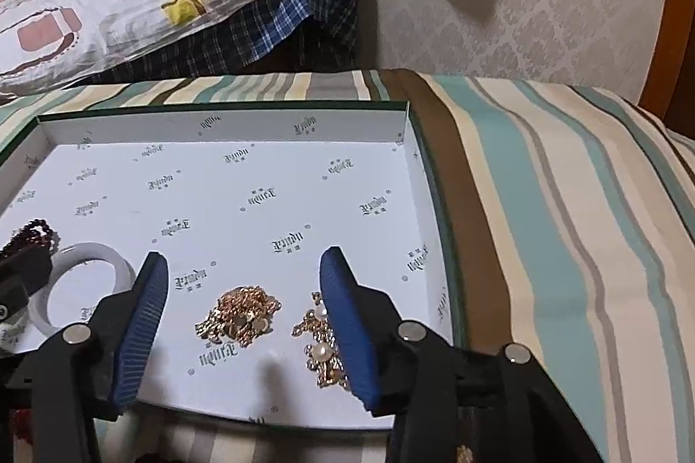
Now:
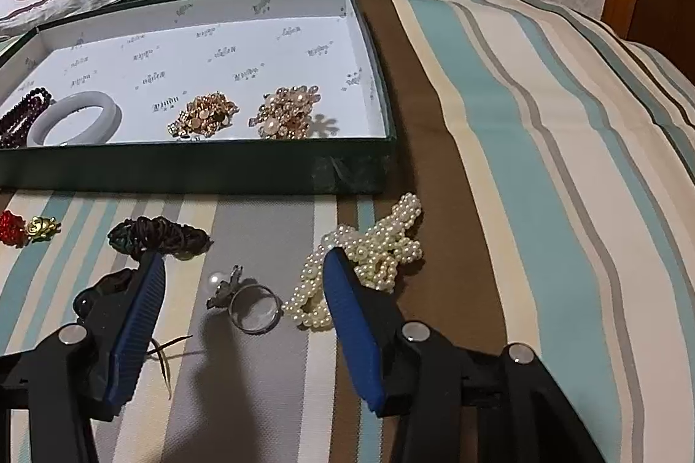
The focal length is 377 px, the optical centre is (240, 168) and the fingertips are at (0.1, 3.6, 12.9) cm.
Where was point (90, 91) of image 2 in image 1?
[99, 241]
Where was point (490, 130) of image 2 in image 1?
[553, 329]
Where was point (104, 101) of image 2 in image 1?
[116, 261]
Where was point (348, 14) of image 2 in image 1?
[407, 144]
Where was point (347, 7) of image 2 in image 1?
[408, 136]
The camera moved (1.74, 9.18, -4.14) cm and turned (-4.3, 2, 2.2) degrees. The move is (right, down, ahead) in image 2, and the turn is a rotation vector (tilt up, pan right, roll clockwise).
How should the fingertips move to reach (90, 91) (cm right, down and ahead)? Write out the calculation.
In image 1: (99, 241)
Lens distortion: too large to triangulate
Depth by eye ≈ 26.3 cm
Right of the camera ≈ -11.3 cm
Down from the camera ≈ -5.8 cm
From the fingertips = (right, down, depth) - fingertips = (-11.3, -5.8, 26.3) - (0.1, 3.6, 12.9) = (-11.4, -9.4, 13.4) cm
Between the fingers? no
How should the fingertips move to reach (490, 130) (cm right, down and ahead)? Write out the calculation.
In image 1: (553, 329)
Lens distortion: too large to triangulate
Depth by eye ≈ 18.2 cm
Right of the camera ≈ 14.4 cm
Down from the camera ≈ -2.2 cm
From the fingertips = (right, down, depth) - fingertips = (14.4, -2.2, 18.2) - (0.1, 3.6, 12.9) = (14.3, -5.8, 5.3) cm
Between the fingers? no
